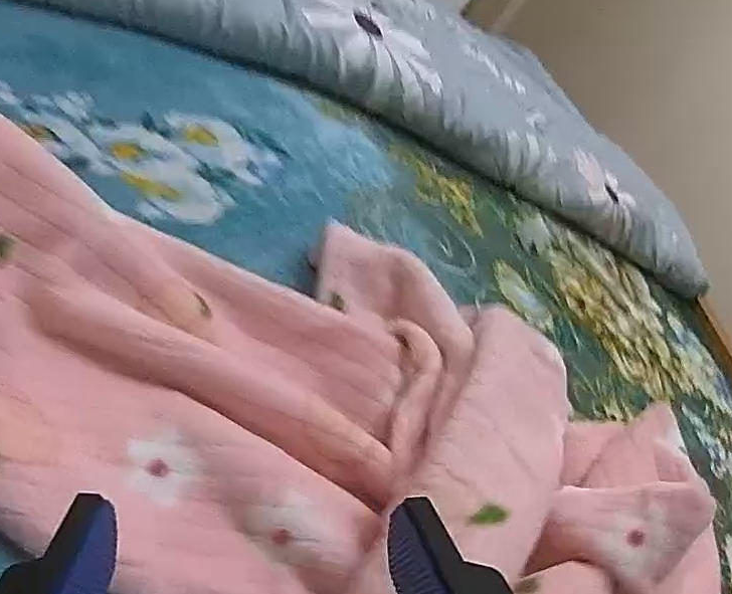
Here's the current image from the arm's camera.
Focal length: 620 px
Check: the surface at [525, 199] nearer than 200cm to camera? Yes.
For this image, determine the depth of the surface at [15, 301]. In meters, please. 0.238m from the camera.
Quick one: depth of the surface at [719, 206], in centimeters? 215.9cm, roughly.
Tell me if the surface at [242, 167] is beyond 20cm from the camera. Yes.
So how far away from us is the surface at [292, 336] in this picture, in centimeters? It's roughly 32.4cm from the lens.
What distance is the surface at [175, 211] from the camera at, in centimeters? Around 38.2cm.
